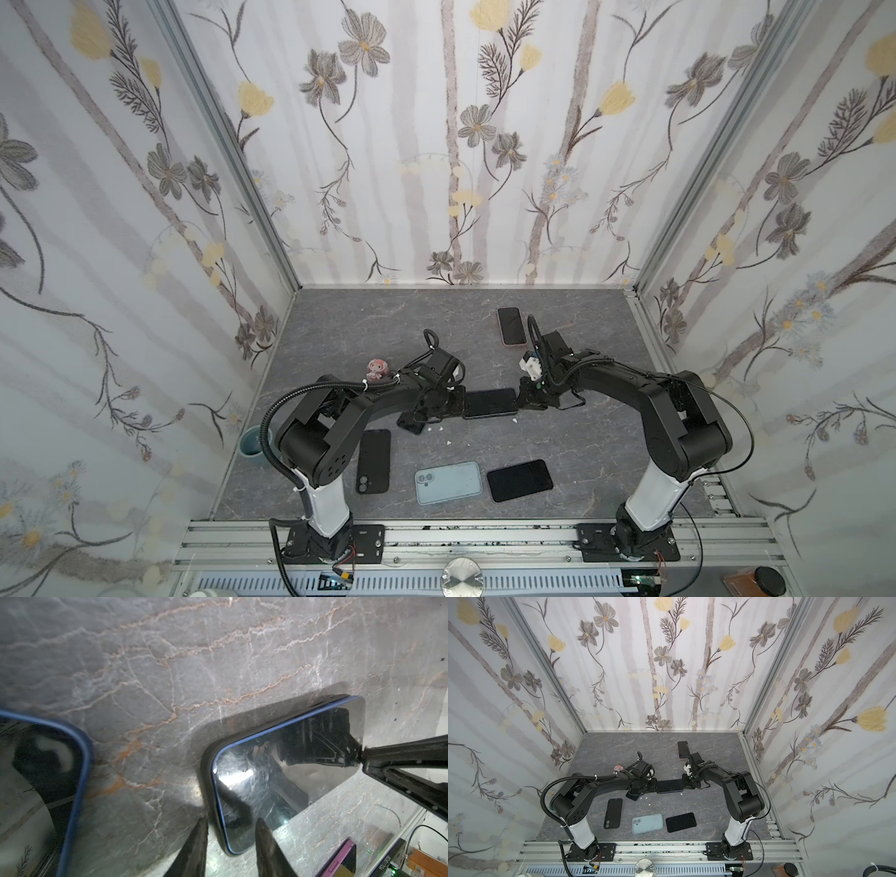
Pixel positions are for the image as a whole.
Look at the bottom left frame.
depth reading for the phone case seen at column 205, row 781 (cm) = 9.0
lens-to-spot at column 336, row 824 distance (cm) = 19.1
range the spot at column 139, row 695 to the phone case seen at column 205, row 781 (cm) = 5.3
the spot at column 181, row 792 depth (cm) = 8.7
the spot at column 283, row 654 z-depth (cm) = 10.5
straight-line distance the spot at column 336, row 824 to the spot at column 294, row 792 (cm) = 12.5
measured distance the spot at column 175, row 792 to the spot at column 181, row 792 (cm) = 0.3
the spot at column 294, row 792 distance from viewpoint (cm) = 11.9
